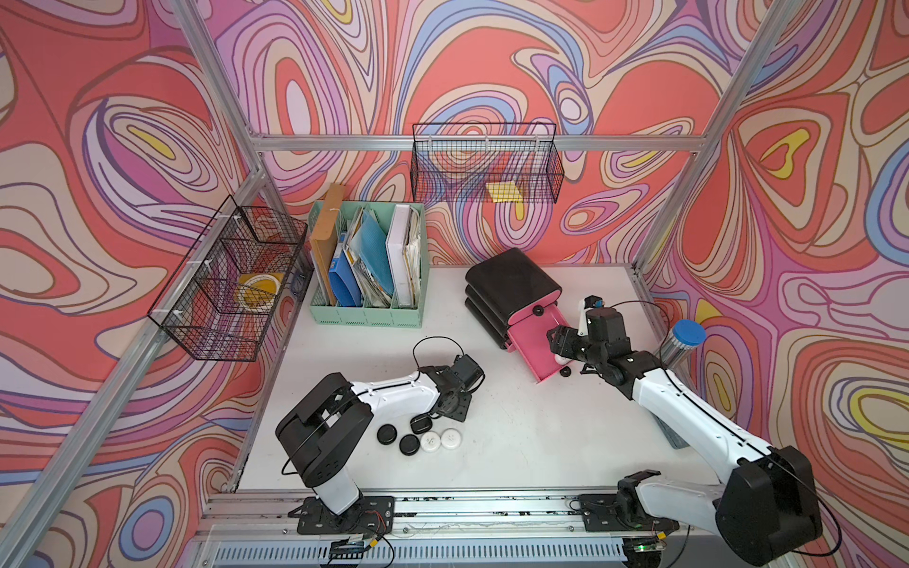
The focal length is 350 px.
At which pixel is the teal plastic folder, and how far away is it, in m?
(369, 236), 0.947 m
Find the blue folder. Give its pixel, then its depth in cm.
(346, 287), 95.3 cm
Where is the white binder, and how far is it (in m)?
(396, 246), 0.916 m
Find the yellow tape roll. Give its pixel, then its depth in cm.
(253, 291), 71.1 cm
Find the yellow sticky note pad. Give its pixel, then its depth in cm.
(505, 191), 93.0 cm
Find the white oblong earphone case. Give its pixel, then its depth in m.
(469, 452), 0.838 m
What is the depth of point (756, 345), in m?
0.774
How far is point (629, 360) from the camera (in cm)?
60.3
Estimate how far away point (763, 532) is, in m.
0.398
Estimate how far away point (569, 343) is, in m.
0.759
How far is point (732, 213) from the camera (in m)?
0.841
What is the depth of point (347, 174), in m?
0.999
